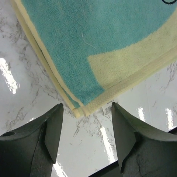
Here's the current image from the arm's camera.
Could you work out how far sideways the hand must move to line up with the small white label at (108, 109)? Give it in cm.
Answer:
Something like 3.3 centimeters right.
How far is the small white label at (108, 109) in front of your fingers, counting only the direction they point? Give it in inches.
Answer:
1.6 inches forward.
